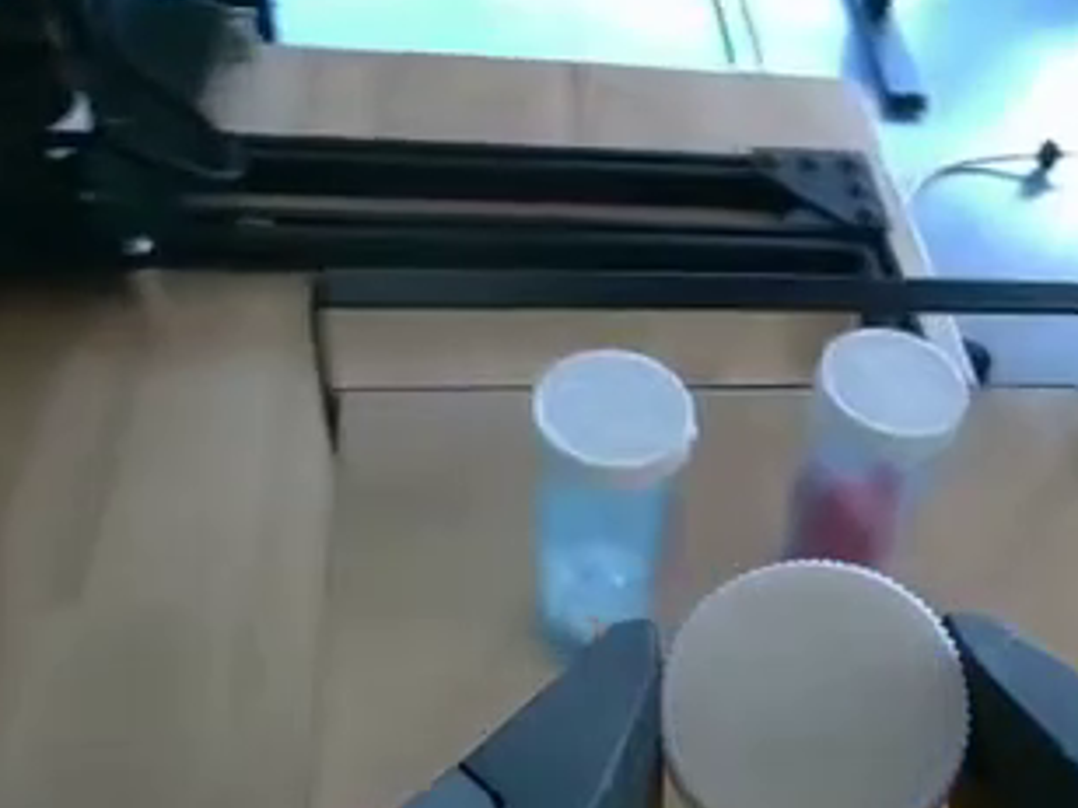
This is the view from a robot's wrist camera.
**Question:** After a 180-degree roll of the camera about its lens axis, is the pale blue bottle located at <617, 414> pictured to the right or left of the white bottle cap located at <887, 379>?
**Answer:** Right.

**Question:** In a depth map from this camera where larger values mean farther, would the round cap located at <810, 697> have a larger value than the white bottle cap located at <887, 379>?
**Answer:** No.

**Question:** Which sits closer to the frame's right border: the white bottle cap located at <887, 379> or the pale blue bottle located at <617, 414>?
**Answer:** The white bottle cap.

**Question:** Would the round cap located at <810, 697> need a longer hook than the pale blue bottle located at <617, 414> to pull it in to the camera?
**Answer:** No.

